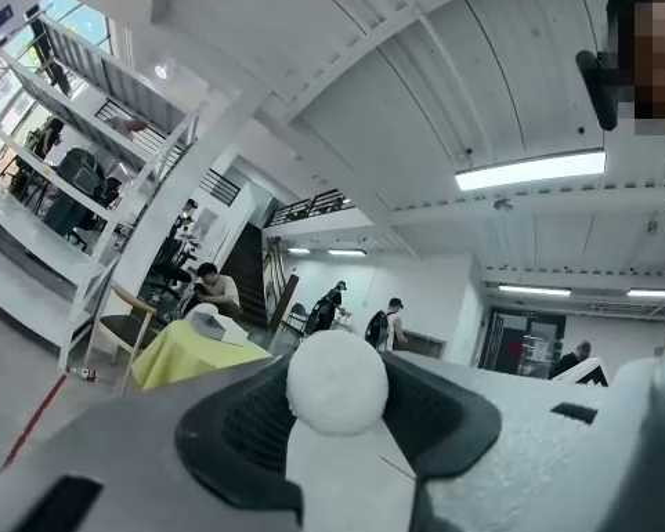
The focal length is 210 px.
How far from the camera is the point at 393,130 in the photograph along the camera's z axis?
1784mm

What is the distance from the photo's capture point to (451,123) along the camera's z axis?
4.726ft

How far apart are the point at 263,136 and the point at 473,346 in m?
9.605

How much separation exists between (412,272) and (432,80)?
3.199 m

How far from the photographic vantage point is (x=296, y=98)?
1.816 meters

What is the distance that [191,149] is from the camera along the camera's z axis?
1.424 m

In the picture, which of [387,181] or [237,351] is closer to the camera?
[237,351]

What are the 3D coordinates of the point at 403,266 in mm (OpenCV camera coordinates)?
(1421, 9, 4079)

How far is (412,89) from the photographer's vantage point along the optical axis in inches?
51.27

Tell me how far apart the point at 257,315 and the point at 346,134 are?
3785 millimetres

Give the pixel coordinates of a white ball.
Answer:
(336, 382)

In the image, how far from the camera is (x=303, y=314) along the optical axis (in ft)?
16.548

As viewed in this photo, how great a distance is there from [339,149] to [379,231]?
5.086 feet

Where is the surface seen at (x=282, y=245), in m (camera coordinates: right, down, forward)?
(-1.512, -0.623, 6.203)

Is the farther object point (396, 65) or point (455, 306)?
point (455, 306)

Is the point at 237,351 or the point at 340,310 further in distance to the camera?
the point at 340,310

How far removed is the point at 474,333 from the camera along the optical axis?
3.573 m

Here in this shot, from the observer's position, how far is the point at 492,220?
2315mm
